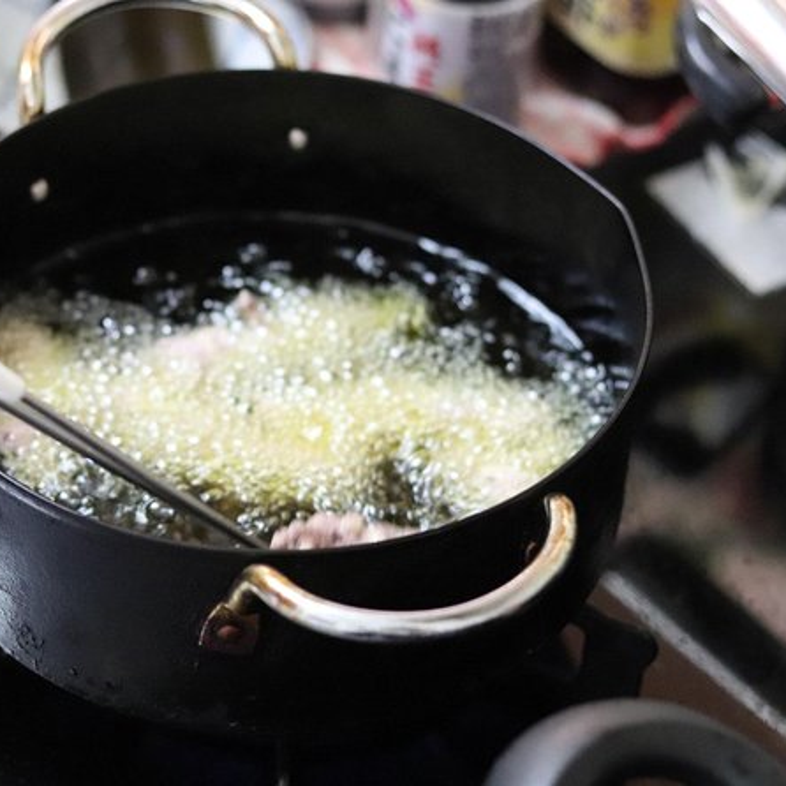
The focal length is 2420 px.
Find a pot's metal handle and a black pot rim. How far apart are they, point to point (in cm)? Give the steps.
Pot's metal handle: pixel (378, 621), depth ≈ 62.7 cm
Black pot rim: pixel (316, 552), depth ≈ 64.7 cm
Offset in the image plane ≈ 2.3 cm
Depth offset = 64.7 - 62.7 = 2.0 cm
Straight-line distance = √(offset in the image plane² + depth offset²) = √(2.3² + 2.0²) = 3.0 cm
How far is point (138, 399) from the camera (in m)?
0.821
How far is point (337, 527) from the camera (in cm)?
75.0
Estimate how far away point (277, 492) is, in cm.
78.3
